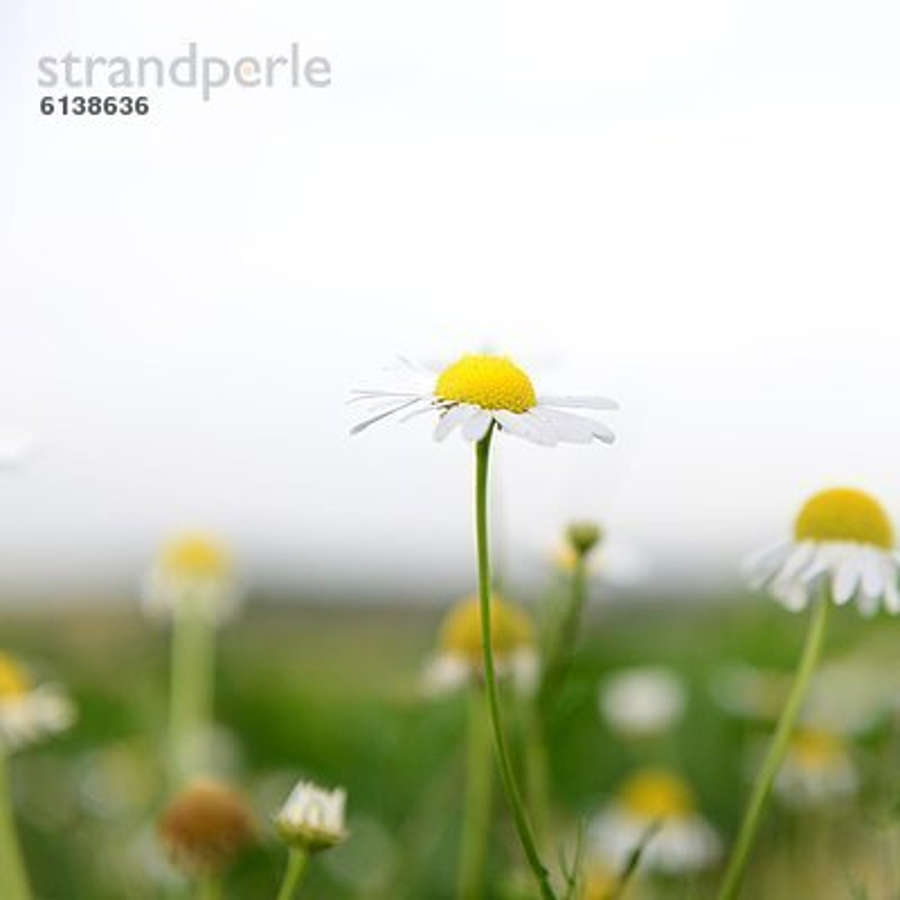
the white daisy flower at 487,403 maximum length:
2.2 cm
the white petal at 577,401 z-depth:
19.5 cm
